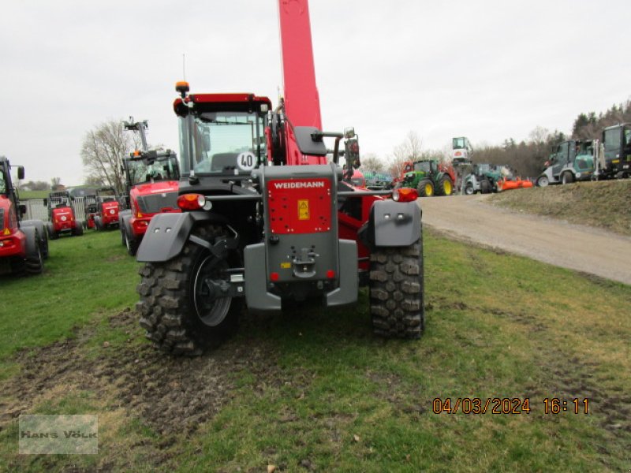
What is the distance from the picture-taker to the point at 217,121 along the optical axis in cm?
503

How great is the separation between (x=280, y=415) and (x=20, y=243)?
7.58m

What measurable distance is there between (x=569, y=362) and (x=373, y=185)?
3.14 m

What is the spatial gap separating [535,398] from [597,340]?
5.32 ft

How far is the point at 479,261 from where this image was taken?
8.18m

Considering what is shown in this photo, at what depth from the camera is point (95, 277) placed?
8.30 m

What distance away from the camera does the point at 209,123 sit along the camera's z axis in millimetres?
4988

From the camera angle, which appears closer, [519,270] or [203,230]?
[203,230]

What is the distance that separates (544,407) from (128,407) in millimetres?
2922

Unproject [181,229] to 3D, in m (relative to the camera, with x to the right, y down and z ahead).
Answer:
(-1.15, -0.06, 3.71)

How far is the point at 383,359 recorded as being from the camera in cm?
365

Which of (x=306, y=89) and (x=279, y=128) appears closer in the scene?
(x=279, y=128)

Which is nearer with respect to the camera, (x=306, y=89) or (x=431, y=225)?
(x=306, y=89)

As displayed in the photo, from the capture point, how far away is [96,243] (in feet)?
48.9

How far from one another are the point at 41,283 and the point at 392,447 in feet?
26.1

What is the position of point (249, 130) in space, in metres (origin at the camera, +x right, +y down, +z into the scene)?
(-0.78, -1.25, 5.14)

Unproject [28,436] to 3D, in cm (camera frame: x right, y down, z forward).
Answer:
(-192, 134, 292)

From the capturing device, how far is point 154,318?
3.64 meters

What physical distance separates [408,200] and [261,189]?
4.09 feet

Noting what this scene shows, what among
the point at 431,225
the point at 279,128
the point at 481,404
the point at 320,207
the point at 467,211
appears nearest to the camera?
the point at 481,404

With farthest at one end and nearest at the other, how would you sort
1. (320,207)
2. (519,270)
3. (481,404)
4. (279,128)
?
(519,270) > (279,128) > (320,207) > (481,404)

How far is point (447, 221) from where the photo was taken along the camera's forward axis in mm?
13961

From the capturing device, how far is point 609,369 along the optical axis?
345cm
